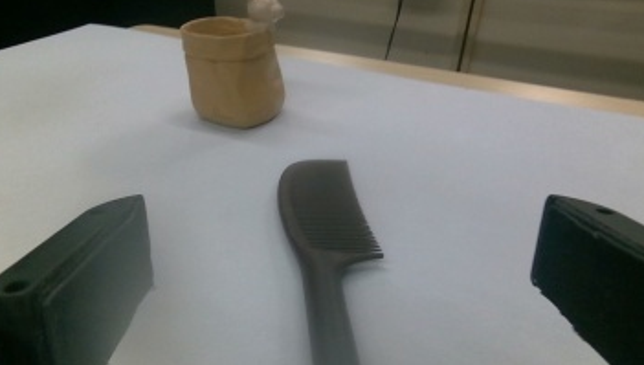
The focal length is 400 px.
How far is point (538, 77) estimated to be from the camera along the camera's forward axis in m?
1.377

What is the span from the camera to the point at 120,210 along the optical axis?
0.081 meters

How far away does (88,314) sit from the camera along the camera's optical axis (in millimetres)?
65

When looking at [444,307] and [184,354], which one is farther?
[444,307]

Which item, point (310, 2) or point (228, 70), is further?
point (310, 2)

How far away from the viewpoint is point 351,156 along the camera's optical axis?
305 millimetres

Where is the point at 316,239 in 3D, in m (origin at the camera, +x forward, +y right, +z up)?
(0.226, -0.003, -0.032)

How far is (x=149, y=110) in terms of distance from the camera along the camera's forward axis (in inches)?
14.62

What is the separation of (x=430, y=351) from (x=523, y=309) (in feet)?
0.177

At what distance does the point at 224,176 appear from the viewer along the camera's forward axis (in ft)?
0.926

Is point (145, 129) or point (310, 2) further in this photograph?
point (310, 2)

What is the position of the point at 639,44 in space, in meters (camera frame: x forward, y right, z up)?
(1.210, 0.935, 0.406)

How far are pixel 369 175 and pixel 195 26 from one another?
204 millimetres

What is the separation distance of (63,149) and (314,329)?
26.3cm

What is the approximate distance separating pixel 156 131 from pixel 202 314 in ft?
0.665

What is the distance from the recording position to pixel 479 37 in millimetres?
1393

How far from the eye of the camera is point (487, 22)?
1.361 m

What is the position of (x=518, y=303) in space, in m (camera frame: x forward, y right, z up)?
(0.197, 0.095, -0.059)

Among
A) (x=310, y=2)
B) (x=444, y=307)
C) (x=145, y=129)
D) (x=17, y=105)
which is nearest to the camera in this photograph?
(x=444, y=307)

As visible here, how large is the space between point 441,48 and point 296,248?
4.665 feet

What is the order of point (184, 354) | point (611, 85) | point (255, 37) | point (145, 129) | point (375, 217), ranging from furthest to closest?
point (611, 85), point (145, 129), point (255, 37), point (375, 217), point (184, 354)

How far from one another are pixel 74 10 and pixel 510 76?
1.428 meters

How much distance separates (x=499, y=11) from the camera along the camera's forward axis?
4.345 ft
